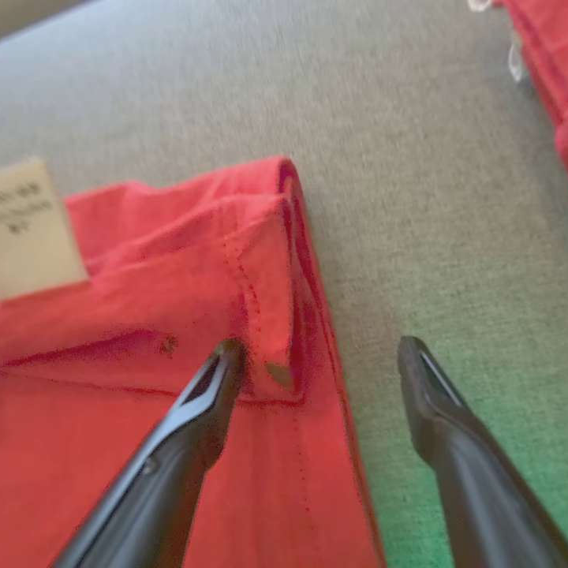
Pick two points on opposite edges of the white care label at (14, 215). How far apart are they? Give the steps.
Actual size ≈ 3.2 cm
Endpoints: (0, 170), (38, 290)
Size in the image = √((38 − 0)² + (290 − 170)²) = 126 px
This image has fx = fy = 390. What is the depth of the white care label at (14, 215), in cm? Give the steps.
Distance from the camera = focal length × actual size ÷ size in the image = 390 × 3.2 ÷ 126 = 9.9 cm
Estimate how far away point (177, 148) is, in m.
0.156
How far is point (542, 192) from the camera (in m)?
0.118
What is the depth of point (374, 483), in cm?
10.3
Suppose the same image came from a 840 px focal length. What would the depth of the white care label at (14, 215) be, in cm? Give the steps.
Distance from the camera = focal length × actual size ÷ size in the image = 840 × 3.2 ÷ 126 = 21.3 cm
